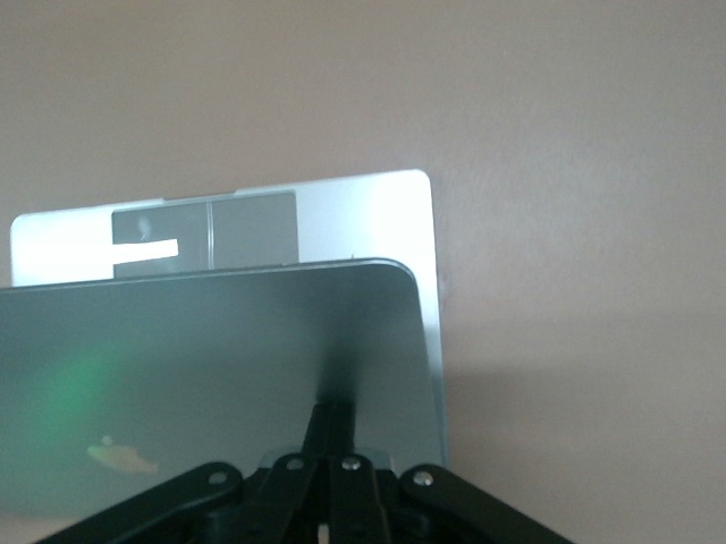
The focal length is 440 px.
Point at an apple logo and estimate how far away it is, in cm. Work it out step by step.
Location: (119, 458)
Edge pixels: (95, 445), (154, 473)
Size in pixels = √((154 − 95)² + (473 − 445)²) = 65 px
True size ≈ 2.7 cm
Depth = focal length × true size ÷ size in pixels = 440 × 2.7 ÷ 65 = 18.3 cm
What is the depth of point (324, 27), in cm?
28.8
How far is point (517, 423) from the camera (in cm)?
25.1
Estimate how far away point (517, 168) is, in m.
0.26
